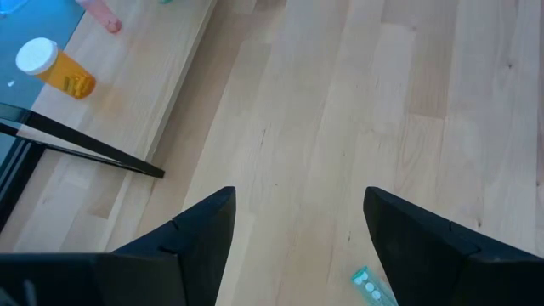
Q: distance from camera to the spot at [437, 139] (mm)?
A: Its depth is about 317mm.
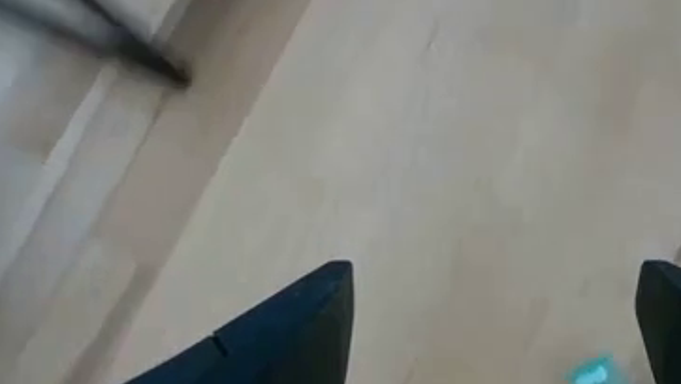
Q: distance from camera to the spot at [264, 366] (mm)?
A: Its depth is about 70mm.
